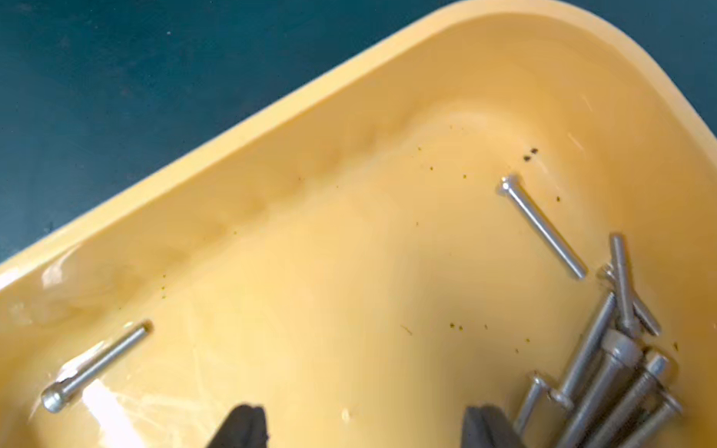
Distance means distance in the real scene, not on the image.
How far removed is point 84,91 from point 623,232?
0.702 feet

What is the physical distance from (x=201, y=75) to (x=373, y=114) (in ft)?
0.265

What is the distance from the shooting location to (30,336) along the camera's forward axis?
0.161 m

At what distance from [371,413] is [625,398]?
9.0 cm

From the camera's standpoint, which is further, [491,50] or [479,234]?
[479,234]

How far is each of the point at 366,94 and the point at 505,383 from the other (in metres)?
0.112

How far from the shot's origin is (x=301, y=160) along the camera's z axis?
0.171m

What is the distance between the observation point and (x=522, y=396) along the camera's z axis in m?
0.198

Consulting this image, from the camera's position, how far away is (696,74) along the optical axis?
223 millimetres

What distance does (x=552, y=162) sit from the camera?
20.8cm

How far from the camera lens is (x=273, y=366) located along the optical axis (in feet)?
0.632

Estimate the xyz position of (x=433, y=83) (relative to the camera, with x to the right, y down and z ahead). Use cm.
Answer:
(2.6, -4.6, 17.3)

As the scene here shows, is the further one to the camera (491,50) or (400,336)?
(400,336)

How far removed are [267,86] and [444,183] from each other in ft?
0.264

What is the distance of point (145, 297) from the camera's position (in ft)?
0.616

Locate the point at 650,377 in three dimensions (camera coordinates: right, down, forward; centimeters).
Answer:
(10.4, 4.9, 19.5)

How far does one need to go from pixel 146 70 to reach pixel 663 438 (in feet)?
0.761

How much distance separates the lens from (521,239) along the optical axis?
0.205m

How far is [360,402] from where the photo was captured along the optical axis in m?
0.194

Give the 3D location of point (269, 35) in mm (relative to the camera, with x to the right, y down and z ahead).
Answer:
(-37, -75, 210)

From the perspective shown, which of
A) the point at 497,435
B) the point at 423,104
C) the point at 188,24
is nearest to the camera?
the point at 497,435

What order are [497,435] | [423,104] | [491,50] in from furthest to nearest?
[423,104] → [491,50] → [497,435]

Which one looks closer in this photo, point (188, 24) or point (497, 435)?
point (497, 435)
